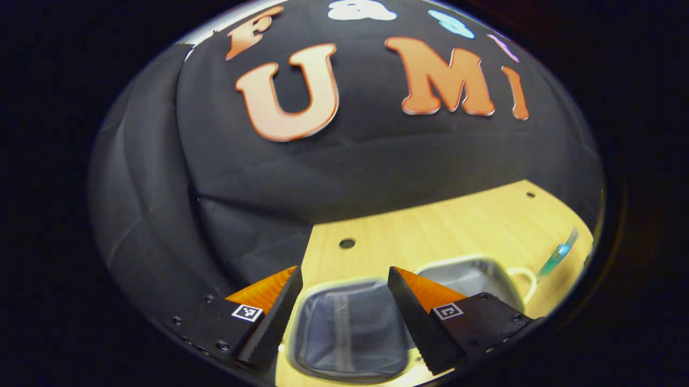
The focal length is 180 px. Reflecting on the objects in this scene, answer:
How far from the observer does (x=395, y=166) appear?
541 mm

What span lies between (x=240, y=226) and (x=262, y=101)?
54.8 centimetres

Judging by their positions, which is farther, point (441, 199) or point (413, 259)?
point (441, 199)

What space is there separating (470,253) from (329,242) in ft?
1.533

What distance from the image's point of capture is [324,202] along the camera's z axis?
2.019ft

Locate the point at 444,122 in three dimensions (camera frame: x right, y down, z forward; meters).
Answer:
(0.326, -0.275, 0.439)

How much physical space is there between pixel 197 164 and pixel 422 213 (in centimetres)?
92.2

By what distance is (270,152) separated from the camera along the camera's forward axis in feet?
1.634

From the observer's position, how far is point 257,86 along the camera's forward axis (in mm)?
370

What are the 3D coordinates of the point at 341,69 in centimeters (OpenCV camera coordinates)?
(-0.7, -39.3, 34.3)

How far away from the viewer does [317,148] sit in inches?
19.68

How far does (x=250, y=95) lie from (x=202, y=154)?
31.8cm

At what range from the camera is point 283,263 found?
704mm

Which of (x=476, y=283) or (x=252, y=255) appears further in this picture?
(x=252, y=255)

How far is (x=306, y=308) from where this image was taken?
302mm

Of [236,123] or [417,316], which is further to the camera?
[236,123]

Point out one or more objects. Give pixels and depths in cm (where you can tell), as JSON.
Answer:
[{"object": "wooden table", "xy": [430, 231], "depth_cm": 52.3}, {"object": "teal skin care tube", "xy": [557, 258]}, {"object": "open suitcase", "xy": [350, 332]}]

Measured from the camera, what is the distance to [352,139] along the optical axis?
492 mm
